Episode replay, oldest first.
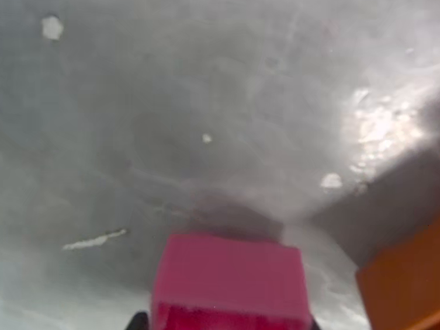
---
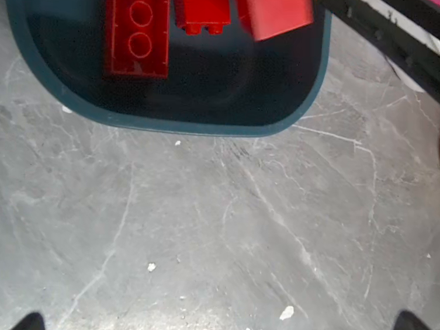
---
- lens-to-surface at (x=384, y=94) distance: 33.9 centimetres
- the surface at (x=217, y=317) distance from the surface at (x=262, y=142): 11.5 centimetres
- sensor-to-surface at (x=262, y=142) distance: 28.3 centimetres
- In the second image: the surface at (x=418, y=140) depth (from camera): 36.6 centimetres
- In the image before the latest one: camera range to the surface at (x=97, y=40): 8.3 centimetres
